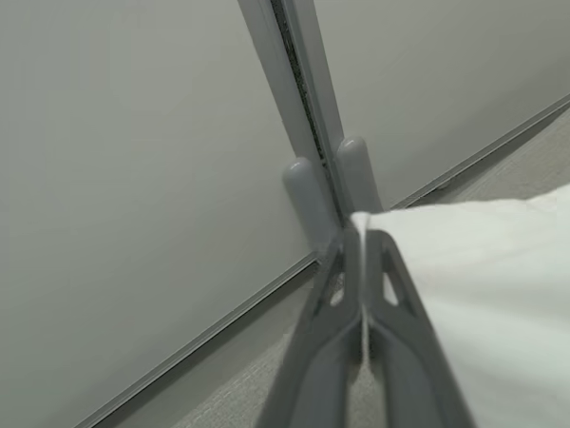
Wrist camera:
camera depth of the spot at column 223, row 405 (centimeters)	25
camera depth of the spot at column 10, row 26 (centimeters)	32
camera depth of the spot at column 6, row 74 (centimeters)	33
